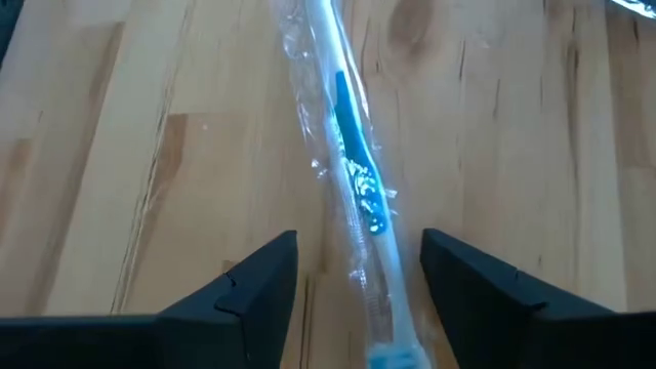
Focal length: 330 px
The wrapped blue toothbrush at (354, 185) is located 2 centimeters from the end effector's fingertips.
